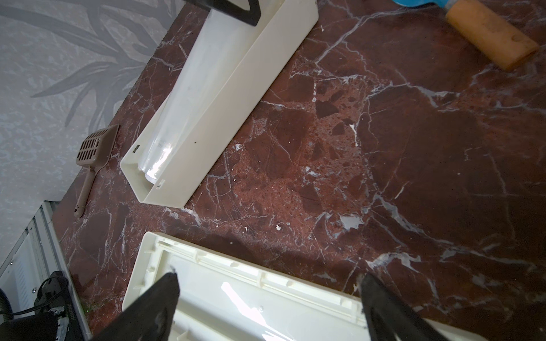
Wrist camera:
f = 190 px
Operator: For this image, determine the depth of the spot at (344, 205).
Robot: 20.4 centimeters
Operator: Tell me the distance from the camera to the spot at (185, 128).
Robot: 23.1 centimeters
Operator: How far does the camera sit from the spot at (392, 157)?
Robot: 20.1 centimeters
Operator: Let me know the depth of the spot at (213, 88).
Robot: 23.0 centimeters
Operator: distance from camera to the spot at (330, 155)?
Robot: 22.5 centimeters
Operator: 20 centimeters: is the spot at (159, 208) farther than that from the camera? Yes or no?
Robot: yes
